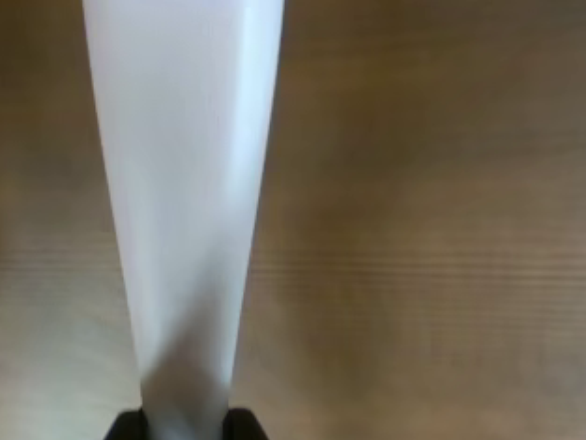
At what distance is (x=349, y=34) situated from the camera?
11.2 cm

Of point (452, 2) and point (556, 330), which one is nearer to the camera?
point (452, 2)

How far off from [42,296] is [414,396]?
9.0cm

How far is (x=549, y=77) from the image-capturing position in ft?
0.366

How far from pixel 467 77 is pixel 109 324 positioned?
9.5 cm

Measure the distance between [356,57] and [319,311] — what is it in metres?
0.054

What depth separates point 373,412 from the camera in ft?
0.469

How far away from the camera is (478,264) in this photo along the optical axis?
12.6 centimetres

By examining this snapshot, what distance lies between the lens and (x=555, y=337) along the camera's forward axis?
0.130 metres

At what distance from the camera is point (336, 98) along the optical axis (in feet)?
0.383

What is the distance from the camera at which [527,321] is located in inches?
5.10

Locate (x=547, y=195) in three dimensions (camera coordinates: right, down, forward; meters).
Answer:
(0.045, -0.004, 0.119)

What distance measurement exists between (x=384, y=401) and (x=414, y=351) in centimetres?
1.5

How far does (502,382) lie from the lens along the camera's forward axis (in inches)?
5.33

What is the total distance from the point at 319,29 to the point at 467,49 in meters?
0.026

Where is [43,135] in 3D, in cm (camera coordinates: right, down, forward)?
(-5.4, -1.8, 12.6)

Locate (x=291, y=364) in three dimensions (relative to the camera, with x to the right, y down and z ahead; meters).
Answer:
(-0.001, 0.033, 0.141)

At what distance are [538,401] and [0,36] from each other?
13.6 centimetres

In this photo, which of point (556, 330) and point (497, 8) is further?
point (556, 330)

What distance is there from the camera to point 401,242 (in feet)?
0.415
